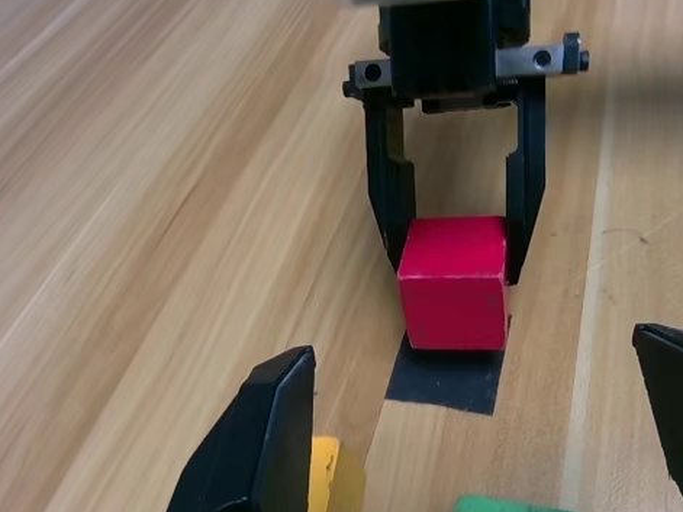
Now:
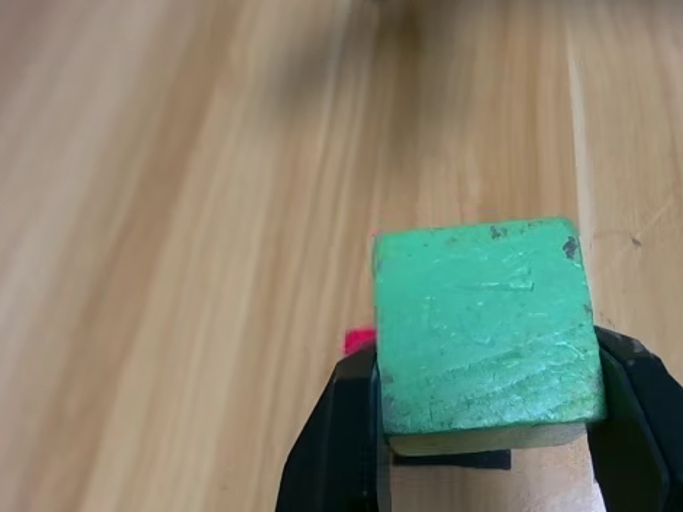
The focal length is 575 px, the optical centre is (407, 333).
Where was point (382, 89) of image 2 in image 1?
hidden
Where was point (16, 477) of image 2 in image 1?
[57, 371]
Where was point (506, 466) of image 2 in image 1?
[489, 411]
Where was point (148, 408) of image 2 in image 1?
[180, 329]
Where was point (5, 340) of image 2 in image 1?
[73, 263]
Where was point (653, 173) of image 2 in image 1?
[668, 185]
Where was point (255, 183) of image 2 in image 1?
[310, 163]
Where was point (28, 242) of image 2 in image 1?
[110, 191]
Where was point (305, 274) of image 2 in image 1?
[338, 237]
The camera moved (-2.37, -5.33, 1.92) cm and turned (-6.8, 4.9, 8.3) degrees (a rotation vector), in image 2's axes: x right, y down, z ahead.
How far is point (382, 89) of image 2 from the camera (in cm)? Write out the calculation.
Match in image 1: hidden, so can't triangulate
Estimated depth ≈ 34.0 cm
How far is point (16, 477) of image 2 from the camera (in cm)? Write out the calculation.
Match in image 1: (57, 371)
Lens distortion: small
Corrected for the turn = (57, 371) rotated by (6.8, -4.9, -8.3) degrees = (-7, 360)
Shift in y = 360 - 477 = -117 px
Pixels from centre = 360 - 333 = 27 px
Depth = (focal length × move down - pixels from centre × move ahead) / shift = (575 × (-5.33) - 27 × 1.92) / (-117) = (-3064.75 - 51.84) / (-117) = -3116.59 / (-117) = 26.6 cm
